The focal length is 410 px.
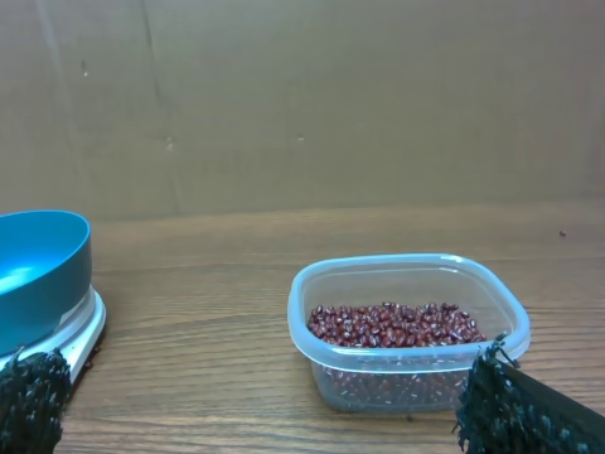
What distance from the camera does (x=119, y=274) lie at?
0.480 meters

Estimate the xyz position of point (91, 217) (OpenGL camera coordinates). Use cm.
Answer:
(-33.8, 1.5, -62.8)

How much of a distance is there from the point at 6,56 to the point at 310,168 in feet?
1.461

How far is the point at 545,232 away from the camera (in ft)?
1.773

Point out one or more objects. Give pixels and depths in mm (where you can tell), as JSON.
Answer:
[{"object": "white scale", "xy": [82, 343], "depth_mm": 338}, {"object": "clear plastic tub", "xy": [410, 331]}]

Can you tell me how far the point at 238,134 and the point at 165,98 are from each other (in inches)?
4.39

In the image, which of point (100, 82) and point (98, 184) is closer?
point (100, 82)

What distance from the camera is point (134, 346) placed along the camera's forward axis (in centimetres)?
36.8

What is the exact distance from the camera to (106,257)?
51.7 centimetres

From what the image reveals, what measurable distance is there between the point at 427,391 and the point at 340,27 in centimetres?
44.0

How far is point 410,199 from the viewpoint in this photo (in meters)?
0.634

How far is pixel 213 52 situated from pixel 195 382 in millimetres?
411

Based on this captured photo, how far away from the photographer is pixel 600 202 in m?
0.618

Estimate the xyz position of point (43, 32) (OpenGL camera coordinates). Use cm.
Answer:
(-34.2, 25.7, -50.9)

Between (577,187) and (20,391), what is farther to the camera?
(577,187)

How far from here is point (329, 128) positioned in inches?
22.85

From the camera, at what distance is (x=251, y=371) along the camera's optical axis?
33.9 centimetres
